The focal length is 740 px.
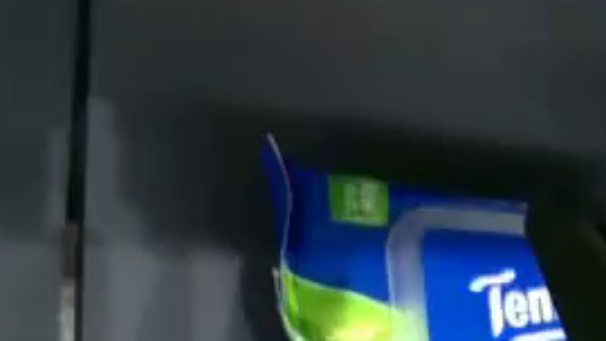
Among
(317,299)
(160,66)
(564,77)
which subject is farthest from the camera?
(564,77)

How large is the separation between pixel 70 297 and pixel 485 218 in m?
0.157

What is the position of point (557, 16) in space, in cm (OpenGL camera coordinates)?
(13.7, 8.4, -43.9)

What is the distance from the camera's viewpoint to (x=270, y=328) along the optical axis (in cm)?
28.8

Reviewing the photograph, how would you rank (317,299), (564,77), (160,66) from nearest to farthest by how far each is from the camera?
1. (317,299)
2. (160,66)
3. (564,77)

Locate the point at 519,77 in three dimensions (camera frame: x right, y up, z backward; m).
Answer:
(0.109, 0.047, -0.406)

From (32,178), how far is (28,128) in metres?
0.023

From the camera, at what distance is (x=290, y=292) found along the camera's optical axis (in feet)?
0.888

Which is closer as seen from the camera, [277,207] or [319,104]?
[277,207]

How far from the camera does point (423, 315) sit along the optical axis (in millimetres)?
258

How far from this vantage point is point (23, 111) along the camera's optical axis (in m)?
0.290

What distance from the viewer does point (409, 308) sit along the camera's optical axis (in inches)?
10.14

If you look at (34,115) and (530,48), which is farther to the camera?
(530,48)

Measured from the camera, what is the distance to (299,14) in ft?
1.216

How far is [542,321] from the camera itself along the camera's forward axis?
26.9 centimetres

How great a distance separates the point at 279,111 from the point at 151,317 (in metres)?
0.117

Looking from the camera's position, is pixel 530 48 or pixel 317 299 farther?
pixel 530 48

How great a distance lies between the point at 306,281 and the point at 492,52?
19.7 centimetres

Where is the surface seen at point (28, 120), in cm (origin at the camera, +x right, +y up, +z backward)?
(-11.3, 2.1, -28.9)

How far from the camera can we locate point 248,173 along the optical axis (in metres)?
0.318

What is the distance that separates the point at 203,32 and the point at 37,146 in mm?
99

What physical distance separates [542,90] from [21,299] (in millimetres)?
286

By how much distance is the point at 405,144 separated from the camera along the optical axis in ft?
1.174
